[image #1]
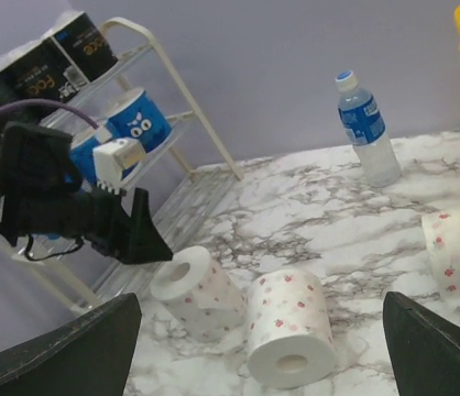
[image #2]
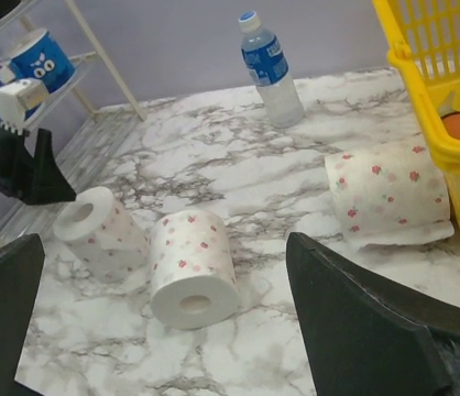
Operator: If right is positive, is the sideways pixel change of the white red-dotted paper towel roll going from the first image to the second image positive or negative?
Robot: negative
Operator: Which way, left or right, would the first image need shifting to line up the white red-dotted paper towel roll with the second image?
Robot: left
